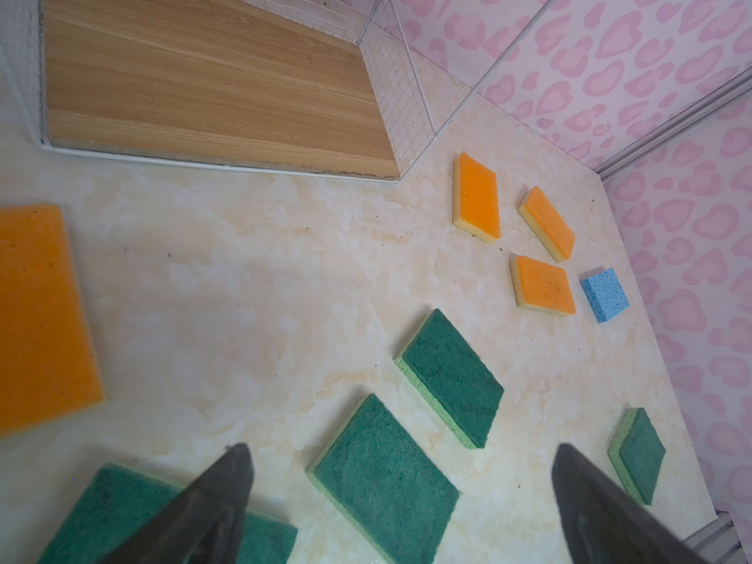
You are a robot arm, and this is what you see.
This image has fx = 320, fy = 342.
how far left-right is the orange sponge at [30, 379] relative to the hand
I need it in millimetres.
188 millimetres left.
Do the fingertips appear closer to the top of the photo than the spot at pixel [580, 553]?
Yes.
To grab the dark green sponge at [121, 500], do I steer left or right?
Left.
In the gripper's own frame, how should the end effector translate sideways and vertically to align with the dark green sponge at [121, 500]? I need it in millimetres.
143 millimetres left and 81 millimetres down.
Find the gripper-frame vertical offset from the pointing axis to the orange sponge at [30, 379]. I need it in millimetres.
27 millimetres down.
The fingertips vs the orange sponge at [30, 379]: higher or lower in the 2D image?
Lower.
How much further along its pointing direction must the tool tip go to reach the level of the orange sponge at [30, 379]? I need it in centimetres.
Approx. 6 centimetres.
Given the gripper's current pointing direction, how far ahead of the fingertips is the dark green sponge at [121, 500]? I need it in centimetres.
Approx. 4 centimetres.
